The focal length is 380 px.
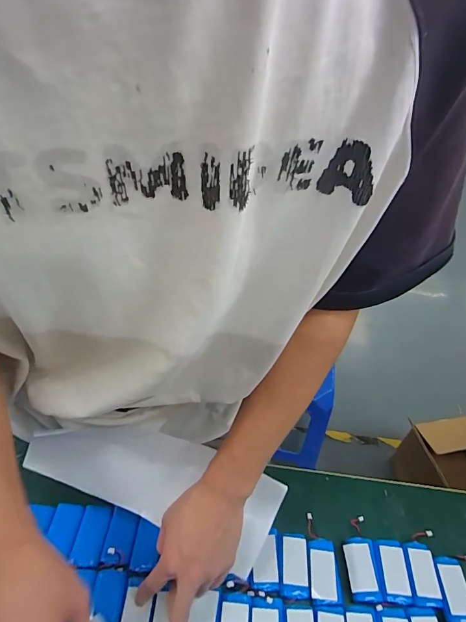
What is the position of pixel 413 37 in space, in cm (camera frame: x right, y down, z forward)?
(8.9, -13.5, 18.2)

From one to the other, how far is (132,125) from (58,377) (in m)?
0.251

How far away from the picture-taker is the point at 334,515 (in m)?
0.528

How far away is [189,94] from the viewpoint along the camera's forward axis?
0.569 feet

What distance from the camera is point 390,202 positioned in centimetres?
25.2

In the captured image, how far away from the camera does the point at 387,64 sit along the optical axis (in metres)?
0.191

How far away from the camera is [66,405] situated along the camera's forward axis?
0.354m

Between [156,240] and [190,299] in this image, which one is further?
[190,299]

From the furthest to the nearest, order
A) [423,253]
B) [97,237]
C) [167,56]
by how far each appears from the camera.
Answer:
[423,253] → [97,237] → [167,56]

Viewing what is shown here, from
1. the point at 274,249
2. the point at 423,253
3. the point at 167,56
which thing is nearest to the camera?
the point at 167,56

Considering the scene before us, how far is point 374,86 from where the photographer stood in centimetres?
19.9

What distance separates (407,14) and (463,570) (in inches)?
23.56

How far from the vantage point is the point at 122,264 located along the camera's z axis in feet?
0.787

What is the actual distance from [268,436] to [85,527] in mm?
283

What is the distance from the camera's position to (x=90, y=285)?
0.823ft

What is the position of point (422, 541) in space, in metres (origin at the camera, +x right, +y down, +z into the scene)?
(0.254, 0.308, 0.505)

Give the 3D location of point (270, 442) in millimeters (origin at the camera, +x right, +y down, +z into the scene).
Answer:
(39, 137, 393)

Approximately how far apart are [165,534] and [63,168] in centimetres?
38.2

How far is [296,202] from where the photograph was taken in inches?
9.80

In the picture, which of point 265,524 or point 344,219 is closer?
point 344,219

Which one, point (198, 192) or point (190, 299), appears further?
point (190, 299)

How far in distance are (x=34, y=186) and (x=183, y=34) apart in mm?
102

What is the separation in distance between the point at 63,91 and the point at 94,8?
35 mm
